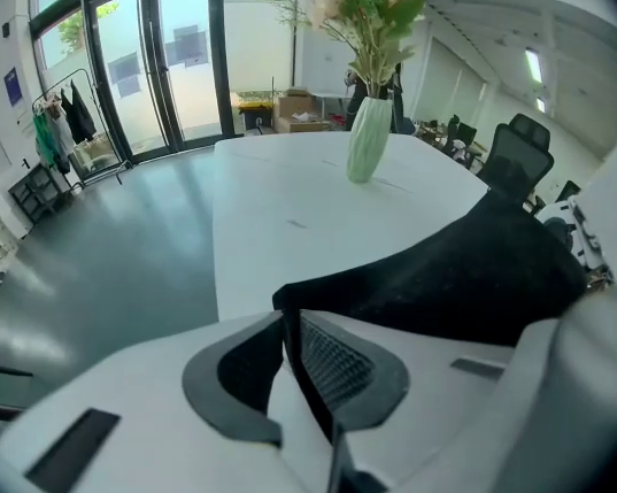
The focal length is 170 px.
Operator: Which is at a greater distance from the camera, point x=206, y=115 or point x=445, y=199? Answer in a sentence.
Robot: Point x=206, y=115 is more distant.
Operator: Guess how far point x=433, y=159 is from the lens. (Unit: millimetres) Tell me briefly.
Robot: Roughly 418 millimetres from the viewpoint.
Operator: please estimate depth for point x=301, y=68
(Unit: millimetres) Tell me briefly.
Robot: Around 1522 millimetres.
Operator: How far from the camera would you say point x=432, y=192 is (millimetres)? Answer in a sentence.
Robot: Its depth is about 291 millimetres.
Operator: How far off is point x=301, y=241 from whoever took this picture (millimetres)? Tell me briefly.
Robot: Depth: 188 millimetres.
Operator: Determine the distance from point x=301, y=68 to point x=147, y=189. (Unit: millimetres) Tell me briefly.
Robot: Roughly 2367 millimetres in a straight line.
